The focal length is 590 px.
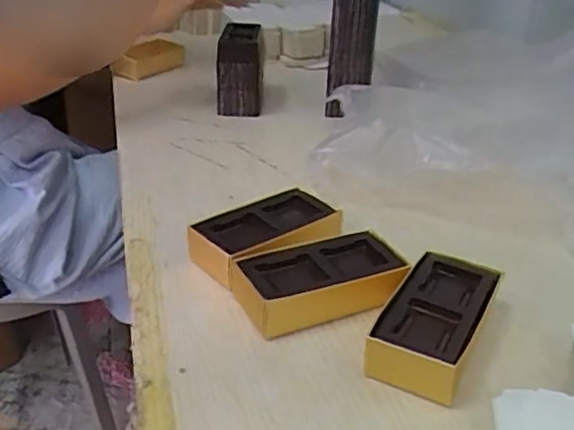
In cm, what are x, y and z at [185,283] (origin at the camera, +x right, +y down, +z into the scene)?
(-7.6, 5.1, 44.2)

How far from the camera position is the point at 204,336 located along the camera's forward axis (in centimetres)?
39.4

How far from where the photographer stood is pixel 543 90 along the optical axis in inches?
21.73

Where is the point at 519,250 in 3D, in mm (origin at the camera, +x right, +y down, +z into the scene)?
(193, 30, 493)

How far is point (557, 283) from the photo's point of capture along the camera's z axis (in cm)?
46.0

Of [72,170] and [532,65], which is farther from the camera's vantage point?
[72,170]

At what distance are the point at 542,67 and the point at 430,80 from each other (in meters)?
0.133

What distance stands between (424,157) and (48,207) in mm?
546

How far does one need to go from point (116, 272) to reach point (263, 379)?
0.622 meters

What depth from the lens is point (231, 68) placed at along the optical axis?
726 mm

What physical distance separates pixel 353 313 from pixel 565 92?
286 millimetres

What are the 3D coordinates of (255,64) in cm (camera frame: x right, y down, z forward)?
(-3.8, -18.0, 71.1)

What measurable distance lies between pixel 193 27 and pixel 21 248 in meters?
0.576

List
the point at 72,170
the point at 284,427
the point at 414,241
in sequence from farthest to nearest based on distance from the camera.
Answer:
the point at 72,170
the point at 414,241
the point at 284,427

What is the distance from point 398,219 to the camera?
56.5cm

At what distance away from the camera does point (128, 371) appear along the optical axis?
1.327 metres

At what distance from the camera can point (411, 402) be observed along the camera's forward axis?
1.149 ft

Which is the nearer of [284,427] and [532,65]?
[284,427]

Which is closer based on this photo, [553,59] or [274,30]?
[553,59]

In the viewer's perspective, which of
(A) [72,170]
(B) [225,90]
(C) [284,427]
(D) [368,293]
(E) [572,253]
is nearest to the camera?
(C) [284,427]

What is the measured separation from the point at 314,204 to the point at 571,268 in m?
0.211

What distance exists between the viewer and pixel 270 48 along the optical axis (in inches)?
39.79

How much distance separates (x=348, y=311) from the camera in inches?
16.12
